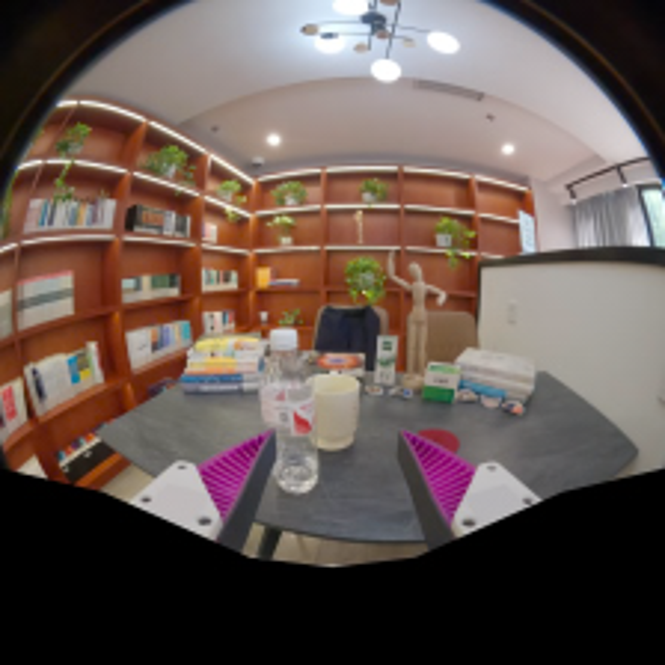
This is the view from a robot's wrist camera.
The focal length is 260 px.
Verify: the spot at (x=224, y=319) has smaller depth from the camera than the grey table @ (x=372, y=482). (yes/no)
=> no
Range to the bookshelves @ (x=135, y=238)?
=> 1.20 metres
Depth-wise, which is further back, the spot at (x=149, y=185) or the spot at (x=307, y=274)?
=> the spot at (x=307, y=274)
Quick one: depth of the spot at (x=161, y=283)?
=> 1.71 metres
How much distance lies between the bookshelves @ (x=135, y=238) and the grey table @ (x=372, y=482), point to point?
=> 1.79 metres
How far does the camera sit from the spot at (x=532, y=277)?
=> 0.79 metres
